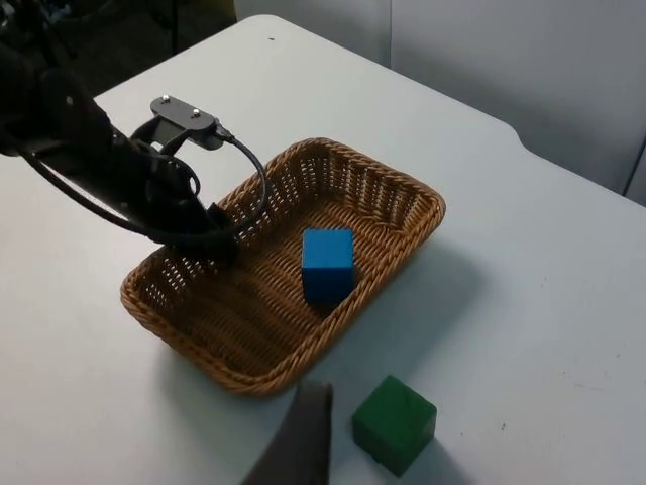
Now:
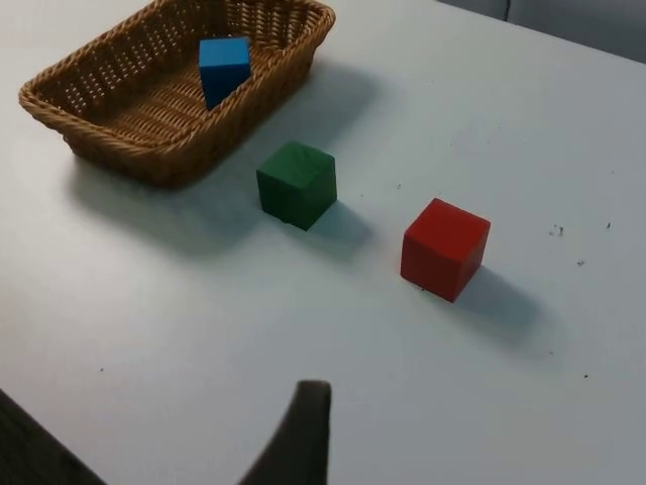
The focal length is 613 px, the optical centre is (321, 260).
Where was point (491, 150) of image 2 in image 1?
[608, 386]
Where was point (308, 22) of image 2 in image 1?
[415, 205]
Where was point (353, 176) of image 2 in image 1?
[453, 403]
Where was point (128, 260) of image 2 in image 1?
out of view
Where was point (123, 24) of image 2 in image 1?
[228, 198]
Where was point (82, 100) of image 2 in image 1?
[181, 281]
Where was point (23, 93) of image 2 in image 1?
[125, 289]
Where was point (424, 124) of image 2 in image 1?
[534, 339]
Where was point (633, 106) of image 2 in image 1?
out of view
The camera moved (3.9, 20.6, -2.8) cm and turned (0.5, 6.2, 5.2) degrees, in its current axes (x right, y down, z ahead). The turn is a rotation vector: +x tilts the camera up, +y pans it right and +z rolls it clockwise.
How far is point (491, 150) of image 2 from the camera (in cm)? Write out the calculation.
Match in image 1: (608, 386)
Lens distortion: small
With the camera's turn undone = (608, 386) rotated by (-0.5, -6.2, -5.2) degrees = (541, 363)
Disparity in y = 363 - 150 = 213 px
Pixels from centre = 363 - 260 = 103 px
Depth = (focal length × move down - pixels from centre × move ahead) / disparity = (613 × 20.6 - 103 × (-2.8)) / 213 = (12627.8 - (-288.4)) / 213 = 12916.2 / 213 = 60.6 cm
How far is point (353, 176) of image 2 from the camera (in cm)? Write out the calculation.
Match in image 1: (453, 403)
Lens distortion: small
With the camera's turn undone = (453, 403) rotated by (-0.5, -6.2, -5.2) degrees = (398, 397)
Disparity in y = 397 - 176 = 221 px
Pixels from centre = 397 - 260 = 137 px
Depth = (focal length × move down - pixels from centre × move ahead) / disparity = (613 × 20.6 - 137 × (-2.8)) / 221 = (12627.8 - (-383.6)) / 221 = 13011.4 / 221 = 58.9 cm
